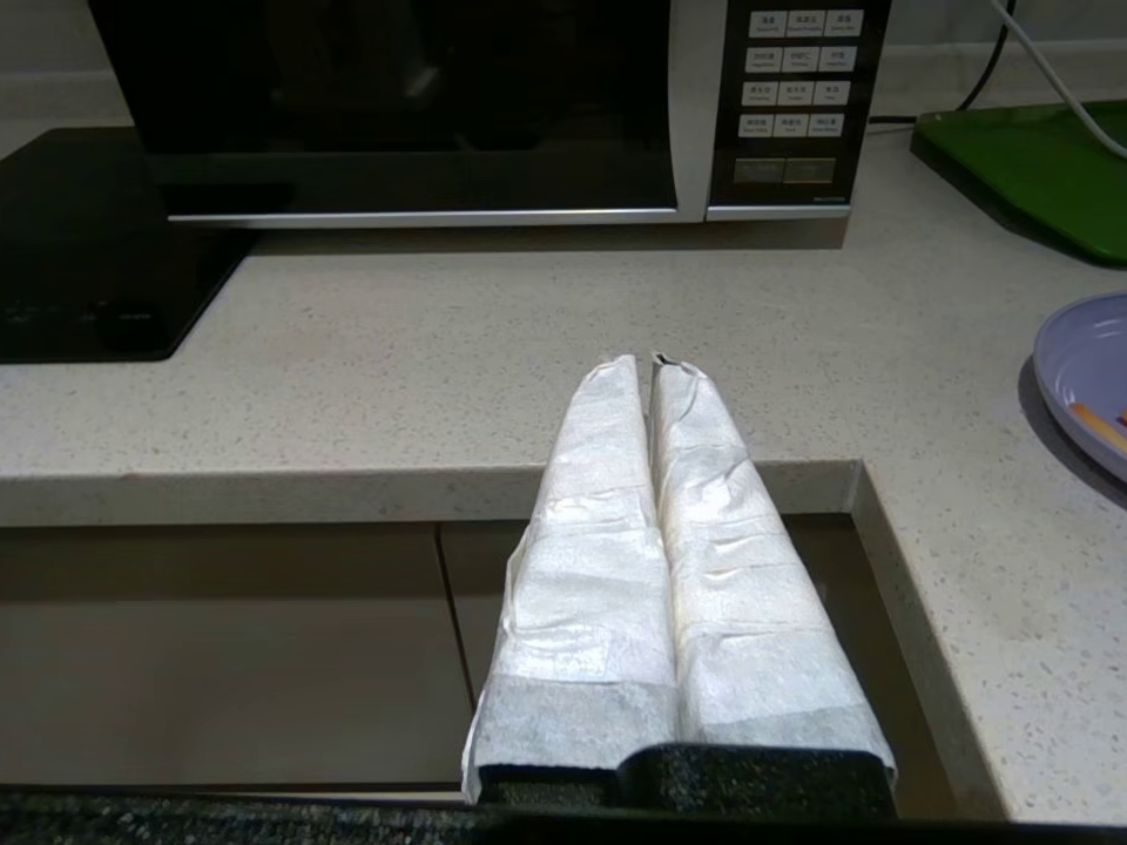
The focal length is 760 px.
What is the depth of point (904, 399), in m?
0.40
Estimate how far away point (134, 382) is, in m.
0.45
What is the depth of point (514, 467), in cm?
37.6
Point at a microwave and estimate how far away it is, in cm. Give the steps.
Location: (335, 113)
Endpoints: (130, 113), (868, 113)
Apparent span = 868 - 130 = 738 px
Actual span ≈ 46.7 cm
Distance from the camera = focal length * actual span / apparent span = 760 * 46.7 / 738 = 48.1 cm
